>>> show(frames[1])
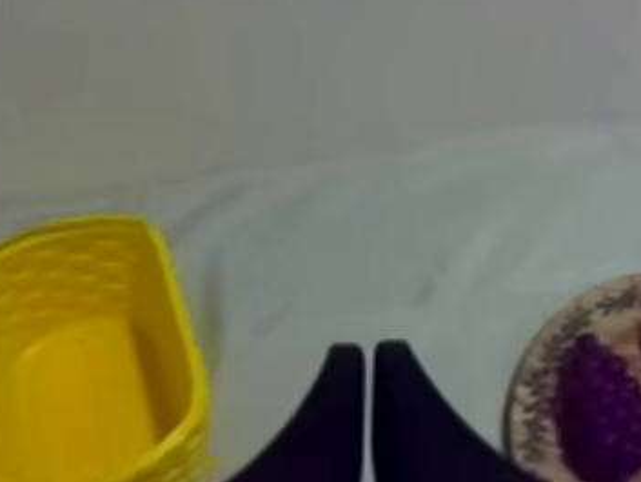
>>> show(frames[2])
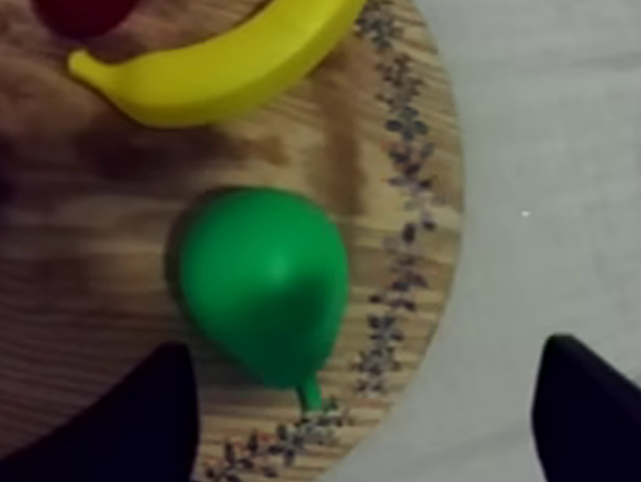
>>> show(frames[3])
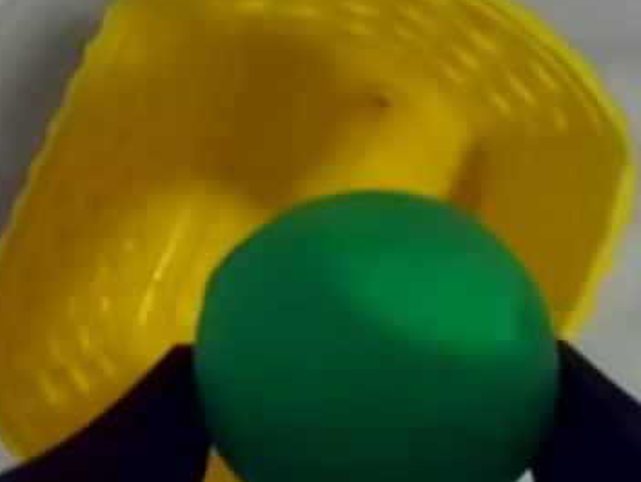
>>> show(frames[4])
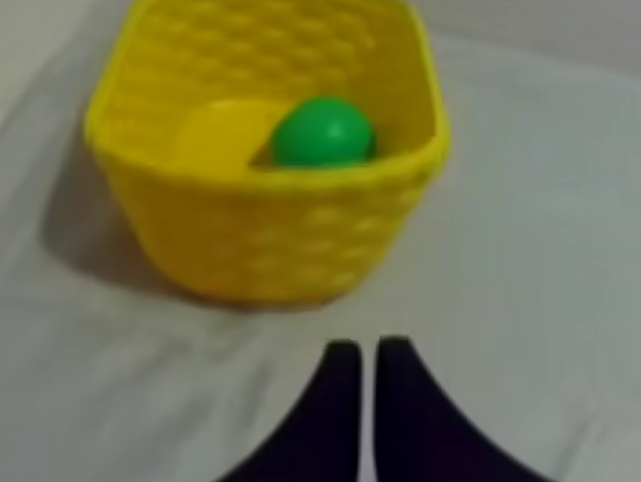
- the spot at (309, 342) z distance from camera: 15.6 inches
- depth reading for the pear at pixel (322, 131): 17.4 inches
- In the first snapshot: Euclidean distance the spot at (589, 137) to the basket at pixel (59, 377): 23.8 inches
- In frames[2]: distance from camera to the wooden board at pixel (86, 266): 11.9 inches
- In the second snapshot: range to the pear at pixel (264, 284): 10.4 inches
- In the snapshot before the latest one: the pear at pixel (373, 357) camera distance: 4.2 inches
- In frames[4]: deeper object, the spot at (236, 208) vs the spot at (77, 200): the spot at (77, 200)
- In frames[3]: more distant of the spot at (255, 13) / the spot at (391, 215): the spot at (255, 13)
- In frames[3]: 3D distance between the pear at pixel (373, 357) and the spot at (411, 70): 9.5 inches
